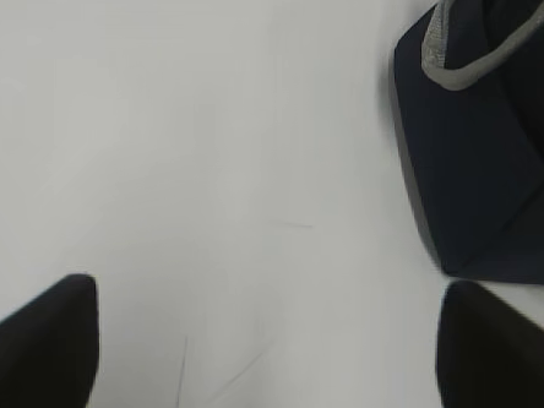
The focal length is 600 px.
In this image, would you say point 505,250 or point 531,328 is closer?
point 531,328

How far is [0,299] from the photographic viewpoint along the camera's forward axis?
0.37 m

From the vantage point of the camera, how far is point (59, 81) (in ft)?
1.59

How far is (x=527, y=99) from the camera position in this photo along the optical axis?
33.7 cm

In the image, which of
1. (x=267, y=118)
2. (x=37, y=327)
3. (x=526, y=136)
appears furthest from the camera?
(x=267, y=118)

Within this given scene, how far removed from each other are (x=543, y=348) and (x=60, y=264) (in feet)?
1.14

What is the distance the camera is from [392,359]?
37.0cm

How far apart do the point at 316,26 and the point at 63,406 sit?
491 millimetres

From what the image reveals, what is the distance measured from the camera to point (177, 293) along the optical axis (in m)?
0.39

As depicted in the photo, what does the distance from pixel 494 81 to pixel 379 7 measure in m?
0.24

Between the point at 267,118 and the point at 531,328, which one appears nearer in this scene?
the point at 531,328

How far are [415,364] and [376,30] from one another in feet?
1.03

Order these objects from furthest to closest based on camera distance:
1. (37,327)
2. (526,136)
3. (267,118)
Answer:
(267,118), (526,136), (37,327)

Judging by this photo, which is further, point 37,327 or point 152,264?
point 152,264

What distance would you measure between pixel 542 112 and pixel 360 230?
0.472 feet

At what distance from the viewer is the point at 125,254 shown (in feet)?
1.31

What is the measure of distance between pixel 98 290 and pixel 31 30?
26.6 cm

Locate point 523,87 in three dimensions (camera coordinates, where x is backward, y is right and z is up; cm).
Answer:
(-34.1, 14.1, 6.6)

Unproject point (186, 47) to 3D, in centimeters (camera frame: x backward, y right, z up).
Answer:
(-51.9, -7.4, 13.7)

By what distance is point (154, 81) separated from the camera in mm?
493

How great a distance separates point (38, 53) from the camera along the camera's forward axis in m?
0.50

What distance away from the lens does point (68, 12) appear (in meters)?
0.54

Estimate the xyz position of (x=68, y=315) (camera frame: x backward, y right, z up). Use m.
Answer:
(-0.102, -0.034, -0.019)
